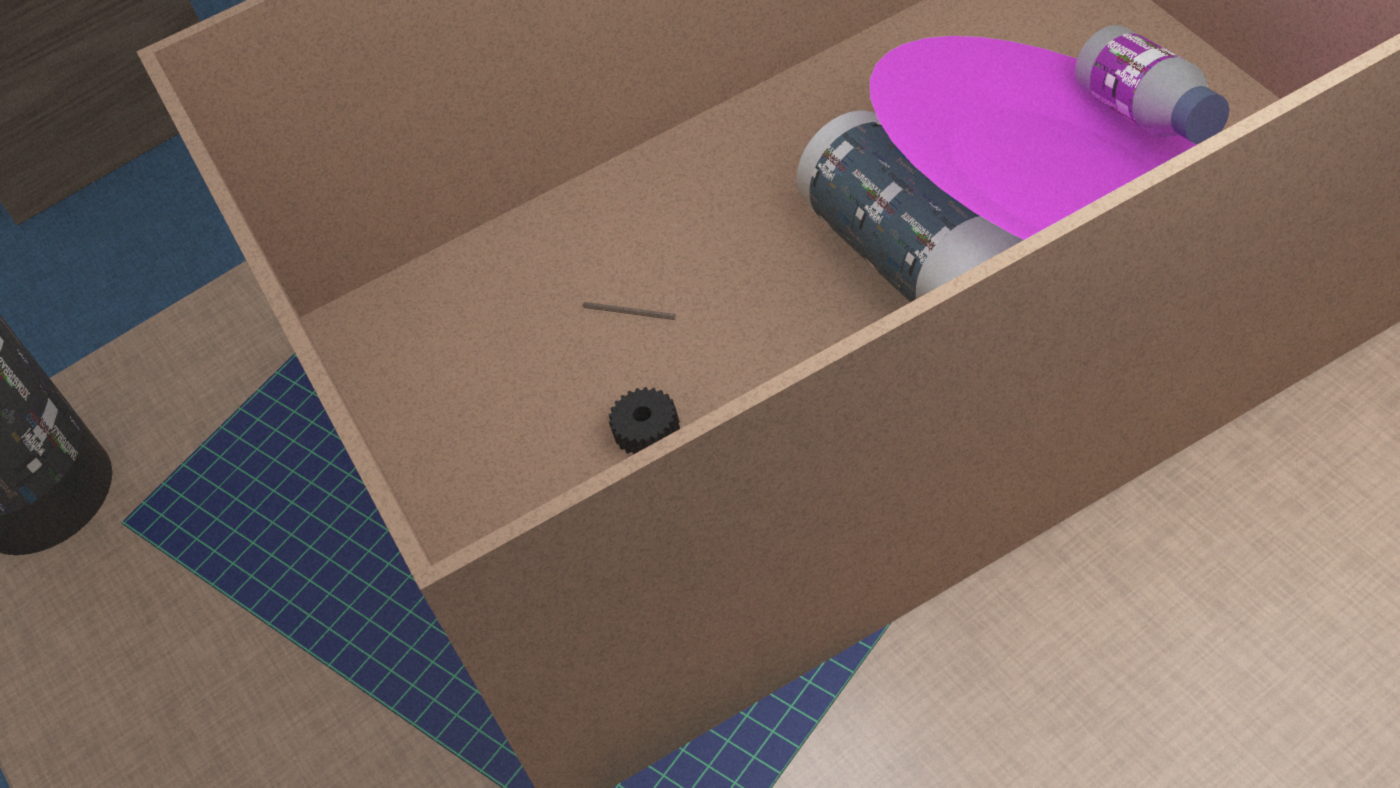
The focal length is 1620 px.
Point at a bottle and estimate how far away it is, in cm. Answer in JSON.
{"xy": [1150, 85], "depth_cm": 92.3}
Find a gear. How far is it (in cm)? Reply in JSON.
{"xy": [643, 419], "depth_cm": 92.4}
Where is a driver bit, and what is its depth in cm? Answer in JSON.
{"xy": [629, 310], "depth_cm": 97.6}
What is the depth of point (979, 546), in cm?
81.8
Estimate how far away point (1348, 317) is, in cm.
85.2
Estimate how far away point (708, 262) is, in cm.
99.4
